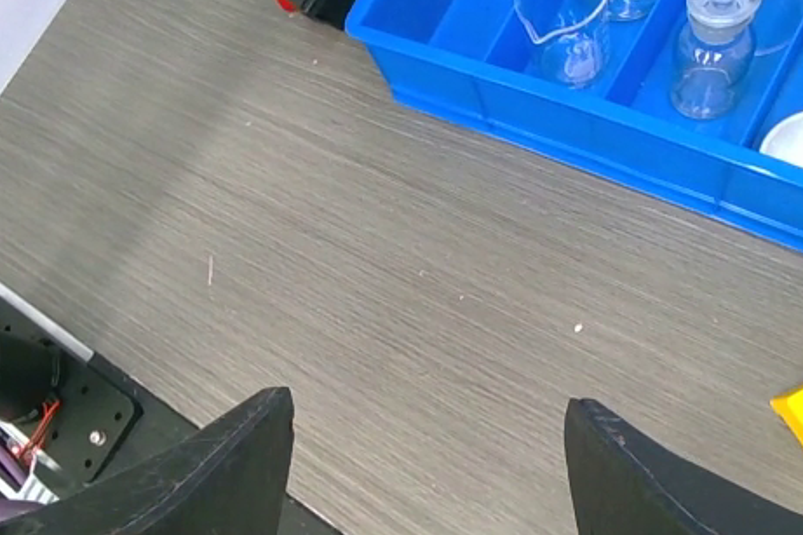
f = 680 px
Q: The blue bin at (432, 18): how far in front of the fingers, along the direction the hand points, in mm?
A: 422 mm.
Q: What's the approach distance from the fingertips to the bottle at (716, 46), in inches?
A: 11.3 in.
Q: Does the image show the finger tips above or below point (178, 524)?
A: Above.
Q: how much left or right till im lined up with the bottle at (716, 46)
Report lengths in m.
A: Right by 0.158 m.
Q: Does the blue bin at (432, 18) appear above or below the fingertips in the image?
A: Above.
